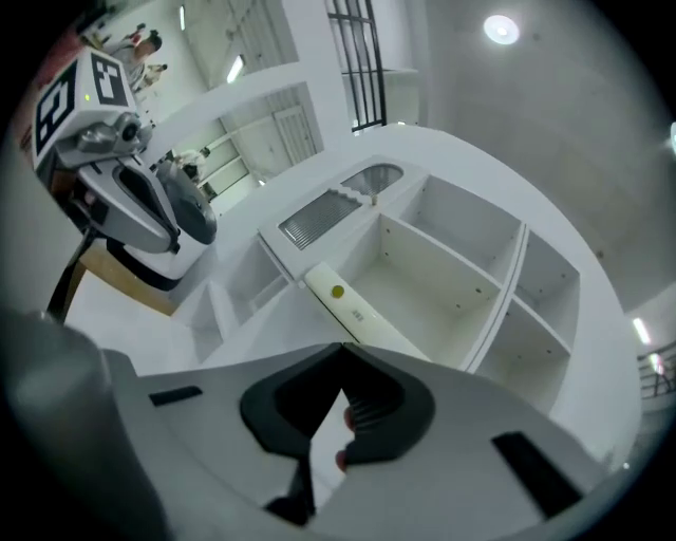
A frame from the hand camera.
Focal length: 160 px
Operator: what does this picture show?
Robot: a fisheye view from a gripper facing a white cabinet with open compartments, with another robotic-looking device off to the left.
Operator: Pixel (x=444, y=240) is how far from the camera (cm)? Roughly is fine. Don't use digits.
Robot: sixty-two centimetres
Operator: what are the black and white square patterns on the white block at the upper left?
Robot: fiducial markers
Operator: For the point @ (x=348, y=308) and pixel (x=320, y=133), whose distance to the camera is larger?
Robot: pixel (x=320, y=133)
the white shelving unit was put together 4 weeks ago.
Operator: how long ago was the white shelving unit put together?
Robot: 4 weeks ago
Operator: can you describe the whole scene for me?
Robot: a wide fisheye shot looks past a grey and black gripper at a white shelving unit with several open compartments and a ribbed panel door. on the left there's a grey and white device with black and white square markers on it, and a few people are in the background. the room is pale with bright ceiling lights and a barred window at the top.
